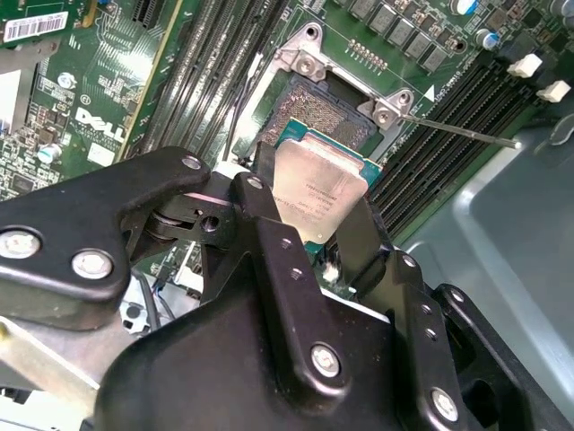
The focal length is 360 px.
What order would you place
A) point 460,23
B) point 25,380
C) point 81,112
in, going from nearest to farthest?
1. point 25,380
2. point 460,23
3. point 81,112

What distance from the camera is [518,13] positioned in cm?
15.6

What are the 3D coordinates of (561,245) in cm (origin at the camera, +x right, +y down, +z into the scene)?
(11.4, 1.3, 14.6)

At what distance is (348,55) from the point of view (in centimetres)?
16.8

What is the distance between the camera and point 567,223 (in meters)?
0.148

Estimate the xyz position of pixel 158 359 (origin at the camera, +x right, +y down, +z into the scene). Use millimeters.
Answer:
(-20, 23, 55)

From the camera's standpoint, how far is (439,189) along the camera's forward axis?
201 millimetres

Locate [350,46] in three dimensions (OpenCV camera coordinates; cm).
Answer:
(3.0, -7.8, 16.5)

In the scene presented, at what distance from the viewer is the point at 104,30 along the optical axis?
6.47 inches

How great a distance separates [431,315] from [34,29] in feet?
0.514

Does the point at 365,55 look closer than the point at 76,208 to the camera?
No

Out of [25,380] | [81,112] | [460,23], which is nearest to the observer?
[25,380]

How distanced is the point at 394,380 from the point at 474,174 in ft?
0.538

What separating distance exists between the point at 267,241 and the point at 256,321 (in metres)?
0.019

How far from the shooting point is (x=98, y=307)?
0.058 m

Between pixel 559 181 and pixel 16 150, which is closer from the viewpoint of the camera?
pixel 559 181

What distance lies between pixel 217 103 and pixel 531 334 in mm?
171

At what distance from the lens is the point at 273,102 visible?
0.180 metres

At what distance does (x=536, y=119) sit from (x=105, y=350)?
8.38 inches

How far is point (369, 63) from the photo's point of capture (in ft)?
0.556

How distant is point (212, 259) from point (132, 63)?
0.398 feet

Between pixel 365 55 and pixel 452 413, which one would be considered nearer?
pixel 452 413

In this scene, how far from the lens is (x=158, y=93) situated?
0.168 meters
